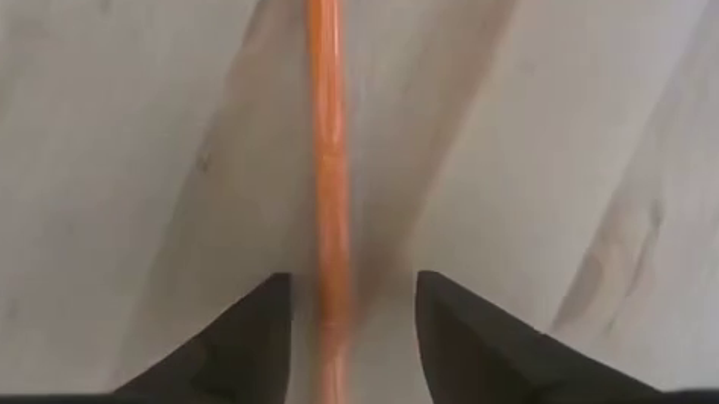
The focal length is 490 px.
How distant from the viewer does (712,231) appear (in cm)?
12.4

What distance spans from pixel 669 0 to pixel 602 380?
3.63 inches

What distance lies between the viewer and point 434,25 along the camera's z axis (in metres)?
0.11

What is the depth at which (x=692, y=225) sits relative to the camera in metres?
0.12

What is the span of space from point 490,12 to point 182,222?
3.11 inches

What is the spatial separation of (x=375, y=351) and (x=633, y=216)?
0.220 feet

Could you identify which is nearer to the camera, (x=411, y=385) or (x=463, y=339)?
(x=463, y=339)

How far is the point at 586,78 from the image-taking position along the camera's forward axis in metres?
0.11

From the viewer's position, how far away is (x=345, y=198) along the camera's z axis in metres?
0.11

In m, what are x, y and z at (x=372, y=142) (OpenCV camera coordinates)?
(0.002, -0.013, 0.106)

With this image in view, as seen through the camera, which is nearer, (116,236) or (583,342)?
(116,236)

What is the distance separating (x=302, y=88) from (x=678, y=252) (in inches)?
3.79

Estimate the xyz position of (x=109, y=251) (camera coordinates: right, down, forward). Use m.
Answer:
(-0.051, 0.010, 0.096)

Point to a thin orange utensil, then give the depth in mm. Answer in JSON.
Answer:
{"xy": [326, 129], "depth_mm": 104}

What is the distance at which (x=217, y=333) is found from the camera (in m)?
0.07

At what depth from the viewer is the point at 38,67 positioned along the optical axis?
9.2 cm

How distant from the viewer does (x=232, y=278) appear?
0.10 metres
